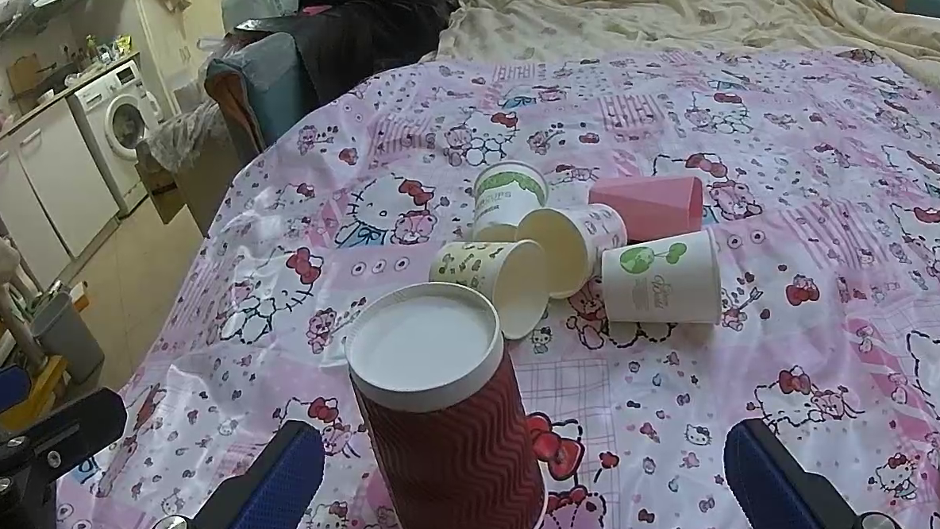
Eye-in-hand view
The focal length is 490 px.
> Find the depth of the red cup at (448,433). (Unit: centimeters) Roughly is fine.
17cm
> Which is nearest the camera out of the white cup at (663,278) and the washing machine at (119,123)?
the white cup
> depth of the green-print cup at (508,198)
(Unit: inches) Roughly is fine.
16in
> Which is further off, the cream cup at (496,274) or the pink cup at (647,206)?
the pink cup
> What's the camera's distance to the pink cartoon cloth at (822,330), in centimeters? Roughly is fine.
31cm
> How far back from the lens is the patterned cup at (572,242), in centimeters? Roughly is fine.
35cm
